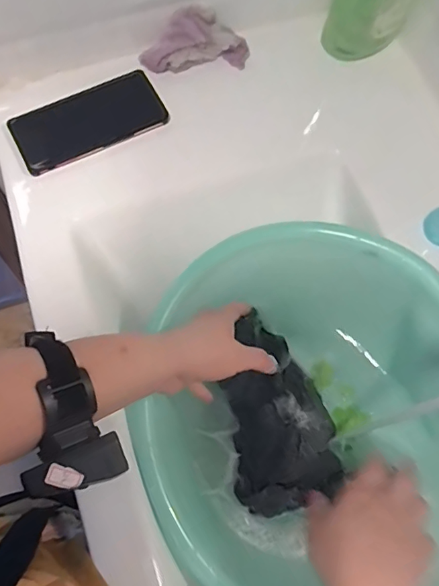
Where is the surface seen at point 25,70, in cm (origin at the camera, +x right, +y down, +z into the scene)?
(-23.0, -25.9, 57.9)

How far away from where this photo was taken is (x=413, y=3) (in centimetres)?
58.3

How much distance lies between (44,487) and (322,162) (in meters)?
0.468

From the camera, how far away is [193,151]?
22.60 inches

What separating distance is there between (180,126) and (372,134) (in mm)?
236

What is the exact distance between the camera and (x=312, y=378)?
1.912ft

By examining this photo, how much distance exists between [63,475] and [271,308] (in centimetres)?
32.9

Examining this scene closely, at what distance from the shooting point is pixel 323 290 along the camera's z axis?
1.787ft

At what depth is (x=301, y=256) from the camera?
0.519m

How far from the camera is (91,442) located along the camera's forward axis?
331 millimetres

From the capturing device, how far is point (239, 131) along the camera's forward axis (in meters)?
0.596

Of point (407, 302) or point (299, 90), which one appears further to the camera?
point (299, 90)

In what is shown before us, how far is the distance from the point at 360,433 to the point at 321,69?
18.01 inches

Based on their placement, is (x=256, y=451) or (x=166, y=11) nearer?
(x=256, y=451)

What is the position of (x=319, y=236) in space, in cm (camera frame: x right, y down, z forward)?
(10.0, -5.5, 50.3)

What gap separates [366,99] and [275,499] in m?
0.486

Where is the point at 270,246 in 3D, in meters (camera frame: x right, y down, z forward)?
(0.052, -0.045, 0.509)

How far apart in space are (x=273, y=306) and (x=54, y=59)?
0.391 m

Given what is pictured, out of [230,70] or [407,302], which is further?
[230,70]

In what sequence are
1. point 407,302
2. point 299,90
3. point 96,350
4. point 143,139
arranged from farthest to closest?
point 299,90, point 143,139, point 407,302, point 96,350

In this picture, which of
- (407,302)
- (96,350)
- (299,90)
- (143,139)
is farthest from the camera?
(299,90)

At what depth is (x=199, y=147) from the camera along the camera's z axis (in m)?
0.577

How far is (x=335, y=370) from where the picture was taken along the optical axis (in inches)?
23.58
